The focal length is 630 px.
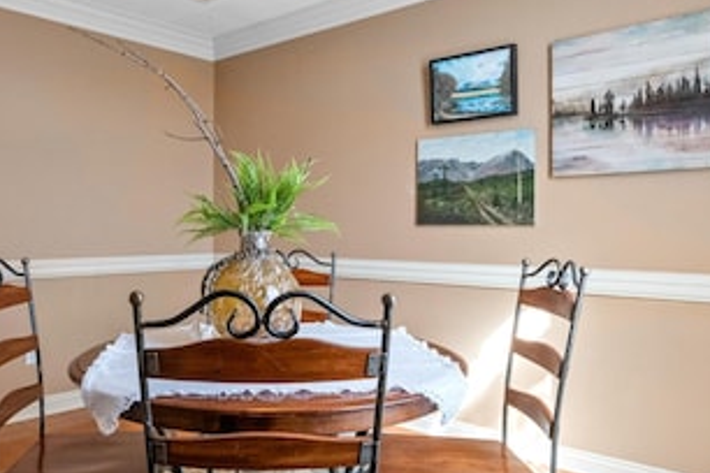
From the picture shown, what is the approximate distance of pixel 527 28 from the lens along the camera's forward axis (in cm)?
311

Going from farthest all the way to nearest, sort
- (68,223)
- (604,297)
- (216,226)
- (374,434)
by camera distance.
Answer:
(68,223) > (604,297) > (216,226) > (374,434)

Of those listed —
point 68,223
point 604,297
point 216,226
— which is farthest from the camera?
point 68,223

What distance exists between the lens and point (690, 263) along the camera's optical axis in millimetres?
2759

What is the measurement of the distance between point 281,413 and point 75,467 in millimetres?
825

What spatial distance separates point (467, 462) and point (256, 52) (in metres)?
3.13

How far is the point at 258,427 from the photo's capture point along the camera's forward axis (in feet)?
4.23

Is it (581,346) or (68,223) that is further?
(68,223)

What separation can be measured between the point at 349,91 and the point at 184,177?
1.32 m

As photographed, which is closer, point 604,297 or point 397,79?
point 604,297

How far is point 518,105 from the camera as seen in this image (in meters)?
3.14

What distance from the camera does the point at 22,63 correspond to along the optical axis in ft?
10.8

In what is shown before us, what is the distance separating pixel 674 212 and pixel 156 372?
7.78 feet

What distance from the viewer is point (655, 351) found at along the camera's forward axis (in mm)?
2845

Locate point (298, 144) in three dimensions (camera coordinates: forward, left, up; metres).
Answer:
(3.96, 0.39, 0.58)

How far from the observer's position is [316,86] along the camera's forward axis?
3873mm

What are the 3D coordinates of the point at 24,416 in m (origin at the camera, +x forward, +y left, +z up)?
(3.41, 1.95, -1.06)

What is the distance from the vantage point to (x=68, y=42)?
3.50m

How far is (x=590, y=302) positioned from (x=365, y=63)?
1.76m

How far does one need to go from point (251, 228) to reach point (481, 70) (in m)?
1.89

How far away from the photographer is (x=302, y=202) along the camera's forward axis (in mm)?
3960

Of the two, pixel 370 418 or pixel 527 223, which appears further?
pixel 527 223

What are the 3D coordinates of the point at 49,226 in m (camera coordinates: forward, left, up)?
(3.45, 1.81, 0.06)
